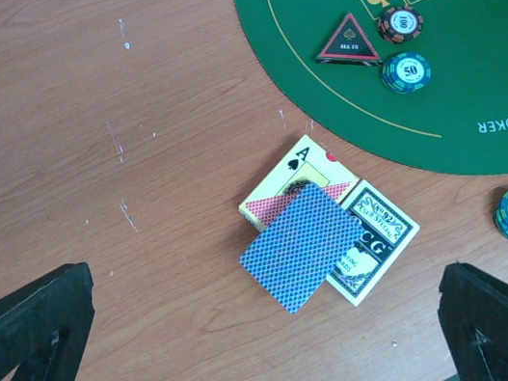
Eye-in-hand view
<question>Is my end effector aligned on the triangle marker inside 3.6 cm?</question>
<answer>No.</answer>
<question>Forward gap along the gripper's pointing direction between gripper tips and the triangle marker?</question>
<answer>32.2 cm.</answer>
